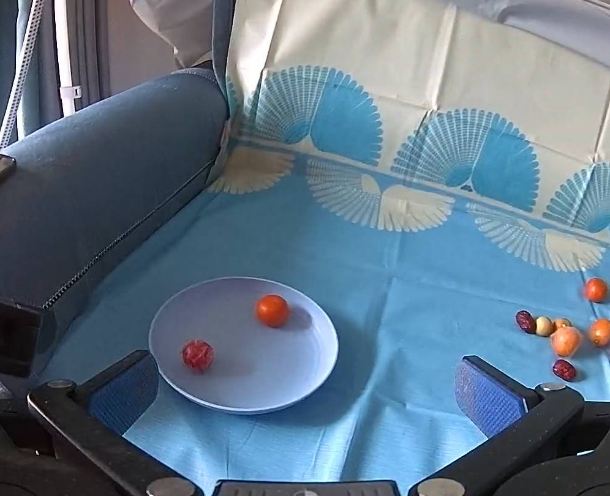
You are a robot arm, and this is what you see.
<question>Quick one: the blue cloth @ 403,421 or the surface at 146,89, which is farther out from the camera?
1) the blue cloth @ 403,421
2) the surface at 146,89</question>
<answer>2) the surface at 146,89</answer>
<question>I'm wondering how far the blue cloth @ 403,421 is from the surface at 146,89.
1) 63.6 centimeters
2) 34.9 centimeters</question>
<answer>1) 63.6 centimeters</answer>
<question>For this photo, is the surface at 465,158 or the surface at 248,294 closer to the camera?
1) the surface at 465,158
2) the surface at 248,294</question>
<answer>2) the surface at 248,294</answer>
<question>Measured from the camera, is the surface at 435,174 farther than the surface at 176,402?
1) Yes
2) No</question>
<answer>1) Yes</answer>
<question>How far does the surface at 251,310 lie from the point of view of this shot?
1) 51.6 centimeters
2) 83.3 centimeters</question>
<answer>1) 51.6 centimeters</answer>
